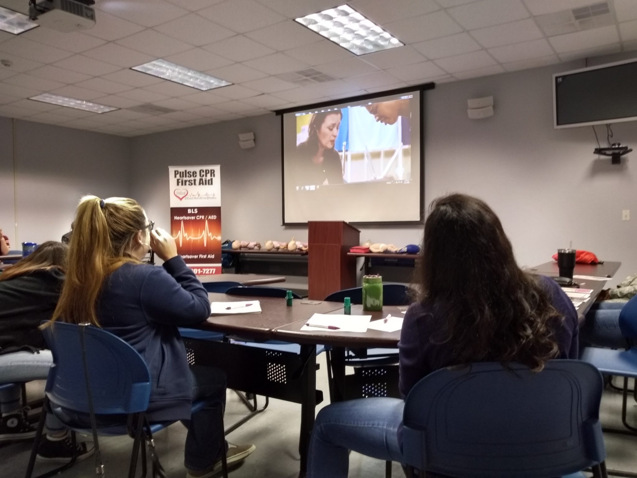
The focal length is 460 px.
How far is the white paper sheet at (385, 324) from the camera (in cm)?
161.3
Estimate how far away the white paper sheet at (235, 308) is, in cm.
199.5
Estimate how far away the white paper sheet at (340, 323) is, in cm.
166.0
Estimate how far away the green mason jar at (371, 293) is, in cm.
193.1
